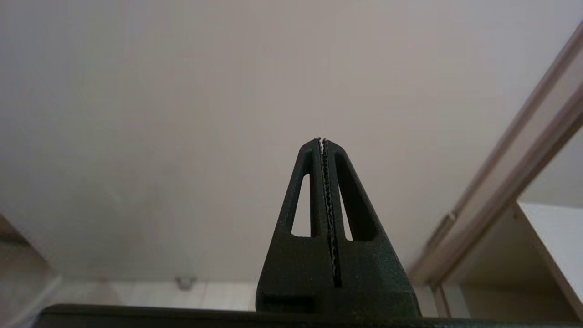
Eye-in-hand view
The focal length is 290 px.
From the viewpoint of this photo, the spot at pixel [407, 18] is 34.9 centimeters away.
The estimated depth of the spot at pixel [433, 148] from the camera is 49.1 centimeters.
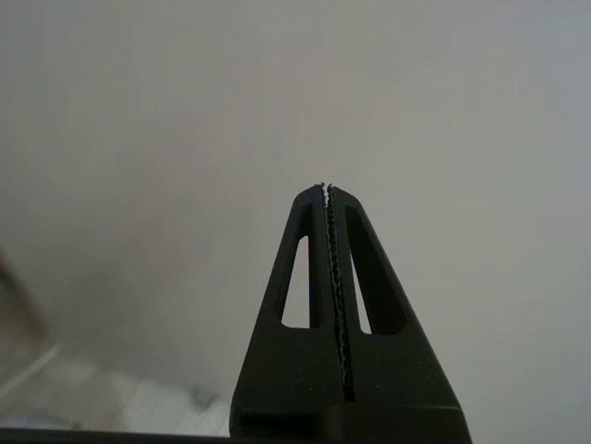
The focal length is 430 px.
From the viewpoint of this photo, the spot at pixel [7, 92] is 41.8 centimeters away.
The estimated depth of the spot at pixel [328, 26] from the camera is 30.0 centimeters.
